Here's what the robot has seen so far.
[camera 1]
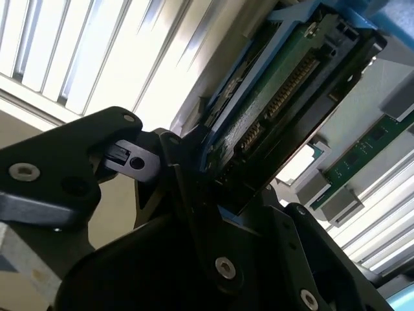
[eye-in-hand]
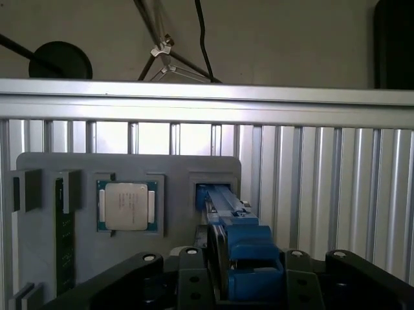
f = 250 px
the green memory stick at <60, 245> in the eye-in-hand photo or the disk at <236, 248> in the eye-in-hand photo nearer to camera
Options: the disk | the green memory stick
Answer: the disk
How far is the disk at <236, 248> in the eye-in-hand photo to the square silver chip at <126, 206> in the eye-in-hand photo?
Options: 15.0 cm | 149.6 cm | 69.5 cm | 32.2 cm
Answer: 15.0 cm
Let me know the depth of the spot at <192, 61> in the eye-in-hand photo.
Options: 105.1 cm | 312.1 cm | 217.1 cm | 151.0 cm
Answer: 105.1 cm
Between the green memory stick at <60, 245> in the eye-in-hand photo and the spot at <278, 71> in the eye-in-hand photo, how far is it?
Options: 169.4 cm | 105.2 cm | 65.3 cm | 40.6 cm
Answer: 105.2 cm
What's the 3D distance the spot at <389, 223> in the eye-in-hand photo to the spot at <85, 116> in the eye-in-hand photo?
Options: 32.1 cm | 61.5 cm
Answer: 32.1 cm
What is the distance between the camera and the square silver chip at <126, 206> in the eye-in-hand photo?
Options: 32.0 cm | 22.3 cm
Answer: 22.3 cm
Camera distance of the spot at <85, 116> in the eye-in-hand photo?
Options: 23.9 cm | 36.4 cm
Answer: 23.9 cm
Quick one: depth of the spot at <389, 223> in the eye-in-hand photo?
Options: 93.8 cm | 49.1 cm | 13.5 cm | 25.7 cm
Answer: 25.7 cm
